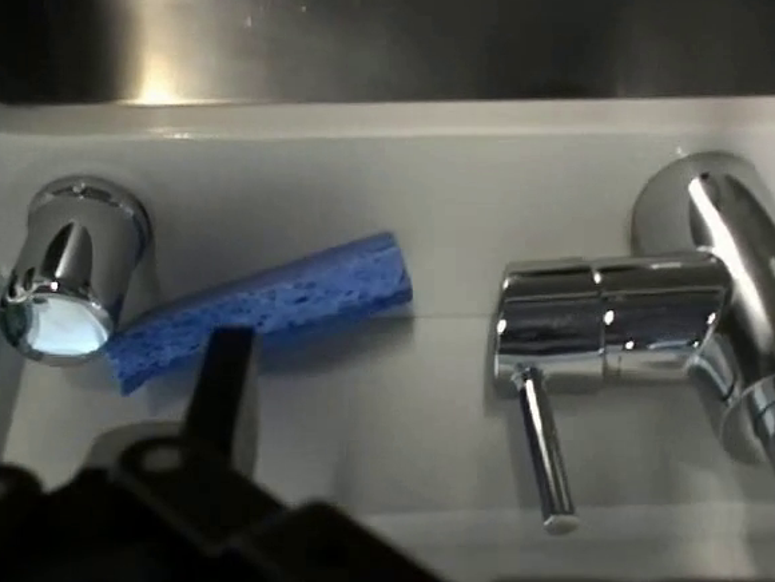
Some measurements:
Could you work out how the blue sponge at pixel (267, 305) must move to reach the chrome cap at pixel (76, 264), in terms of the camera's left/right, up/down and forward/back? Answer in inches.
left: 2.7 in, up: 0.6 in, forward: 0.3 in

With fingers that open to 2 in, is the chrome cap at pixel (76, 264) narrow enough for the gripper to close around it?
yes

